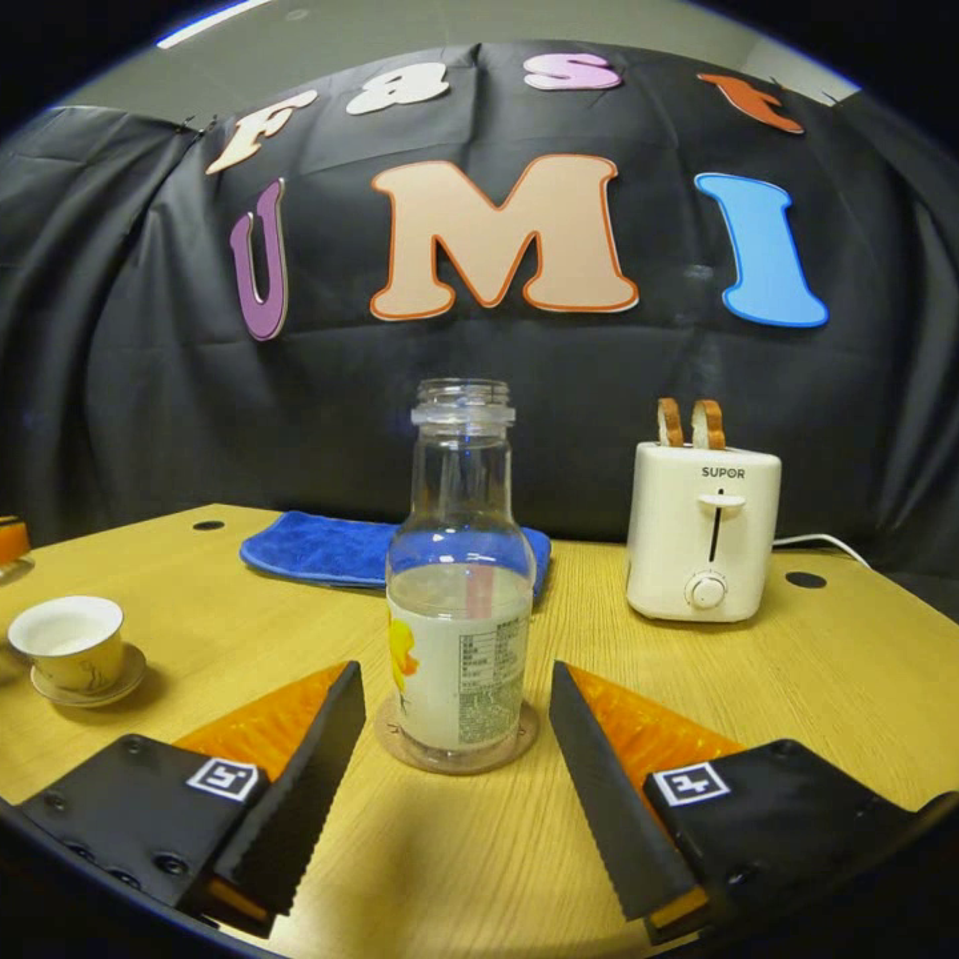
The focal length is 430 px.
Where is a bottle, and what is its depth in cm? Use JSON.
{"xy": [461, 557], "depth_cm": 13.6}
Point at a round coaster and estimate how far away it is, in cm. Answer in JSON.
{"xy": [390, 734], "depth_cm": 17.8}
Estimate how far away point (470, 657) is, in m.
0.14
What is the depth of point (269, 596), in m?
0.36
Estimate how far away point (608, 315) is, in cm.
46.2
